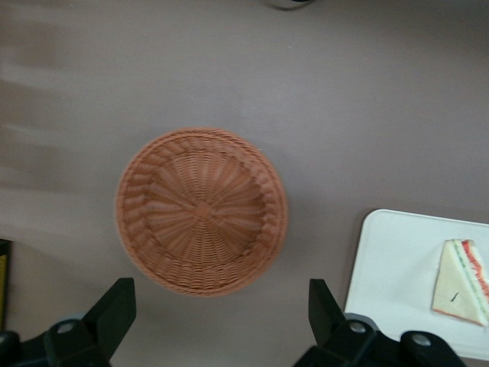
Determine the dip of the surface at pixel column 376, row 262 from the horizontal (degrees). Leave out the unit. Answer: 0
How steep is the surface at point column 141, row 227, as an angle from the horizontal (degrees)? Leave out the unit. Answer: 52
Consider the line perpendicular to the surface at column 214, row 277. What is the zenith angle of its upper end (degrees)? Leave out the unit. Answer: 52
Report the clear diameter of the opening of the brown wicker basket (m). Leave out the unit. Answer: 0.265
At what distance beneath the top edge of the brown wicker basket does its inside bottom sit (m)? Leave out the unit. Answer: 0.048
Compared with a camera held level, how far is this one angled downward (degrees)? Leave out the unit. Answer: 82
